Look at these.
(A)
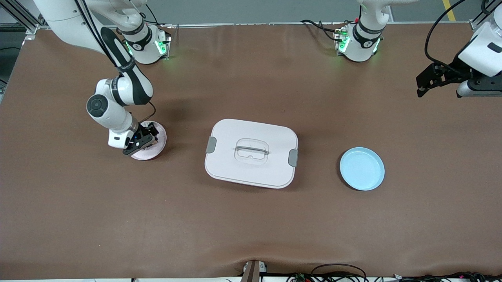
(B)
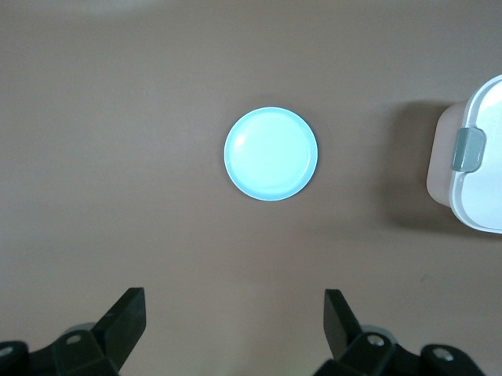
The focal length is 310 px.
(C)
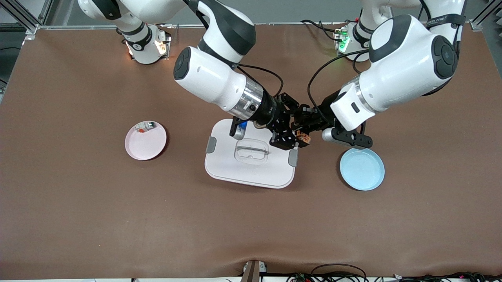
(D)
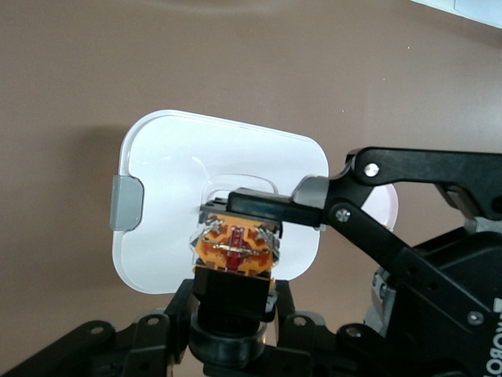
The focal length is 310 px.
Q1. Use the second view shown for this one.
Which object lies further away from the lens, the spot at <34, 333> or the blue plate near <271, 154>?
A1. spot at <34, 333>

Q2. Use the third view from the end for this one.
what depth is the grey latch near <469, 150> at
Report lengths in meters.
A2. 0.447

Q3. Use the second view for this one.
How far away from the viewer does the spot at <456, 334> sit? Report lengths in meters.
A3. 0.642

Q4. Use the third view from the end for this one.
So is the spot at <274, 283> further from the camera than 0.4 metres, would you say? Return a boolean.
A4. True

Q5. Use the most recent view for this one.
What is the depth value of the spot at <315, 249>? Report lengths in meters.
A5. 0.526

